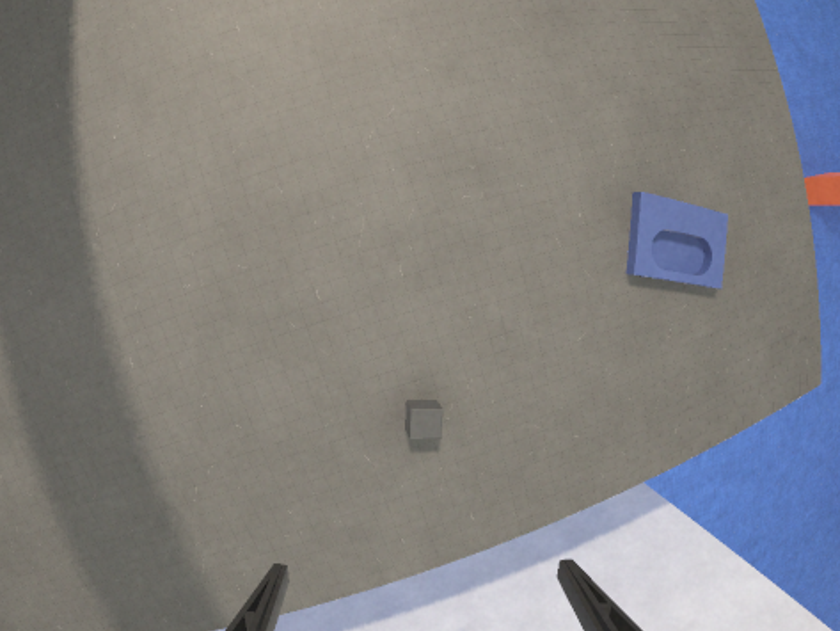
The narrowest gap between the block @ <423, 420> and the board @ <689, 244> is 6.4 inches.
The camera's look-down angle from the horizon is 77°.
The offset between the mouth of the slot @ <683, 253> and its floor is 0.4 inches.
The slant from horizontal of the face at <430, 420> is 0°.
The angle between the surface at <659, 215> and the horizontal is 0°.
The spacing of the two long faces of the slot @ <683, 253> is 1.2 inches.
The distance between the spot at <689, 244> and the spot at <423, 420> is 9.5 inches.
